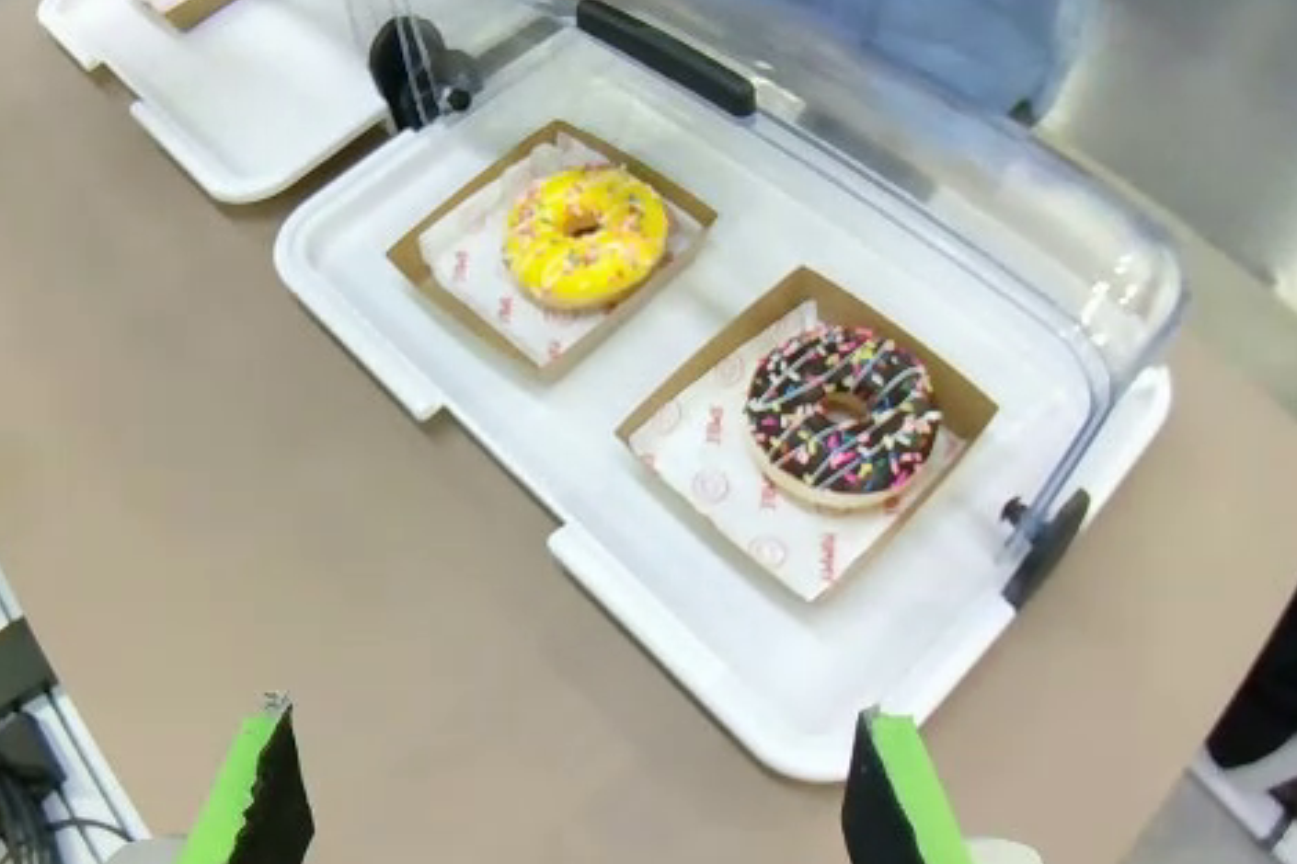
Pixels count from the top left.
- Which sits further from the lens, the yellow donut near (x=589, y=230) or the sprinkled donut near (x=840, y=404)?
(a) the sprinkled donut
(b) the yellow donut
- b
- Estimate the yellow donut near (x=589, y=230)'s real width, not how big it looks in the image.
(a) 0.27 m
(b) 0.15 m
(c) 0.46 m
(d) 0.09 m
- d
